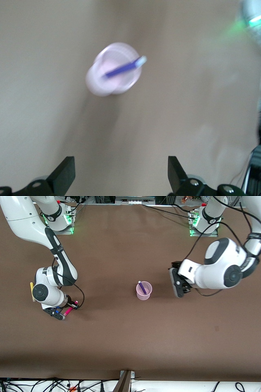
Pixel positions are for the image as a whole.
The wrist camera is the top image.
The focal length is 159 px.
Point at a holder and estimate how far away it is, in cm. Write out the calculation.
Pixel: (98, 79)
Endpoints: (97, 55), (130, 87)
Span in pixels = sqrt((130 - 97)^2 + (87 - 55)^2) = 46 px
Real span ≈ 10.3 cm
Depth = focal length * real span / span in pixels = 159 * 10.3 / 46 = 35.6 cm
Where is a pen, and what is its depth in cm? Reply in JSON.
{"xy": [122, 68], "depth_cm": 33.8}
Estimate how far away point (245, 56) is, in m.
0.683
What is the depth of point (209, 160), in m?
0.546
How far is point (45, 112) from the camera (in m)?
0.338
